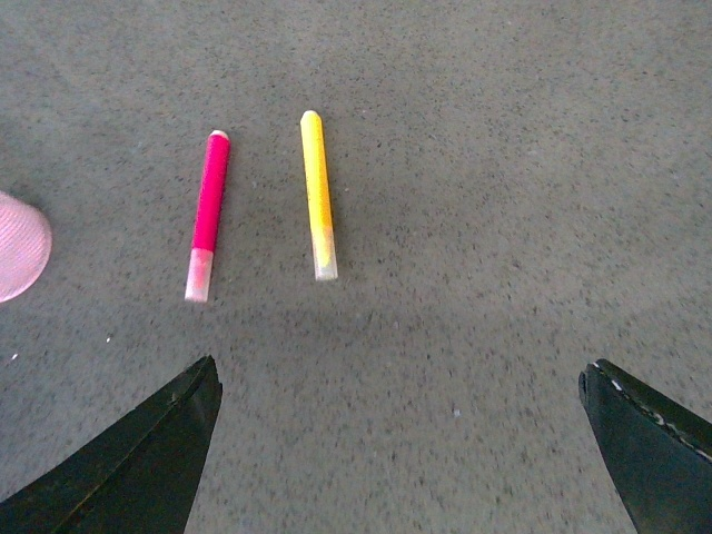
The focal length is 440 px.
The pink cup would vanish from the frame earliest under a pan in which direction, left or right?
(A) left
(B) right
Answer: (B)
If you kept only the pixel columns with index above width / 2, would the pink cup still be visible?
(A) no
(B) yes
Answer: (A)
